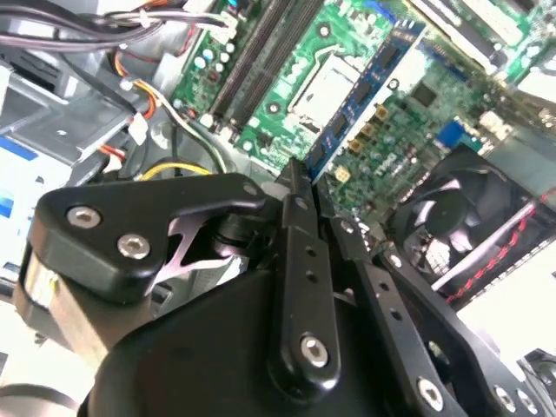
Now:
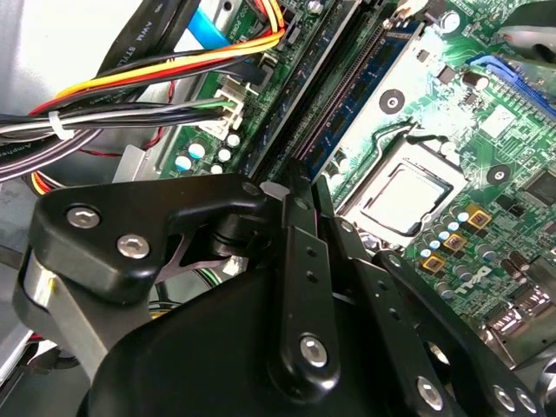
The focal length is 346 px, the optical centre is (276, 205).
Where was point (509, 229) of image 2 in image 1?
[404, 124]
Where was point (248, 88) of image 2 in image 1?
[239, 15]
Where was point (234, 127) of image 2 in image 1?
[231, 37]
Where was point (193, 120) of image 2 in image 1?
[209, 23]
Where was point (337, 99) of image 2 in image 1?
[291, 26]
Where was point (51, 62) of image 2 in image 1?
out of view
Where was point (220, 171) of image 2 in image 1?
[221, 68]
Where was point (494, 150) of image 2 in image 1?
hidden
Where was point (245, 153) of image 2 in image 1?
[236, 58]
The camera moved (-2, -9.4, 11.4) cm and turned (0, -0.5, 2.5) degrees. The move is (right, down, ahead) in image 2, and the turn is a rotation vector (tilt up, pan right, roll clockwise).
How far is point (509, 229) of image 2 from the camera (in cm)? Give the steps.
Same point in image 1: (404, 124)
Lens distortion: small
Without the rotation = (404, 124) rotated by (0, 0.5, -2.5) degrees = (404, 118)
Shift in y = 118 − 229 = -111 px
Pixels from centre = 118 − 205 = -87 px
Depth = (focal length × move down − pixels from centre × move ahead) / shift = (346 × (-9.4) − (-87) × 11.4) / (-111) = (-3252.4 − (-991.8)) / (-111) = -2260.6 / (-111) = 20.4 cm
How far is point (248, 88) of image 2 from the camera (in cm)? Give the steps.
Same point in image 1: (239, 15)
Lens distortion: small
Without the rotation = (239, 15) rotated by (0, 0.5, -2.5) degrees = (234, 17)
Shift in y = 17 − 88 = -71 px
Pixels from centre = 17 − 205 = -188 px
Depth = (focal length × move down − pixels from centre × move ahead) / shift = (346 × (-9.4) − (-188) × 11.4) / (-71) = (-3252.4 − (-2143.2)) / (-71) = -1109.2 / (-71) = 15.6 cm
